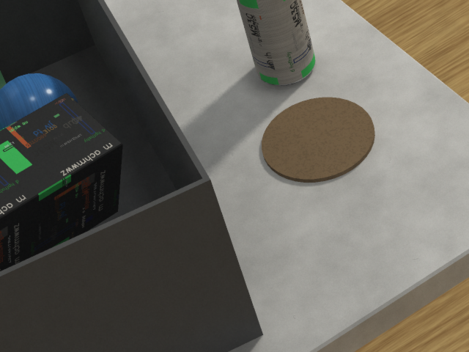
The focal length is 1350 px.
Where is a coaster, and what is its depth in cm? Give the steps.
Pixel: (318, 139)
Edge pixels: (263, 154), (373, 124)
Span in the image = √((373 - 263)² + (154 - 124)²) = 114 px
Physical span ≈ 9.5 cm
Distance from the camera = focal length · physical span / span in the image = 1350 · 9.5 / 114 = 112.5 cm
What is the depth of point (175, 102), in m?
1.20
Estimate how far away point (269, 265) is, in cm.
104.3
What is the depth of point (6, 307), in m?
0.88
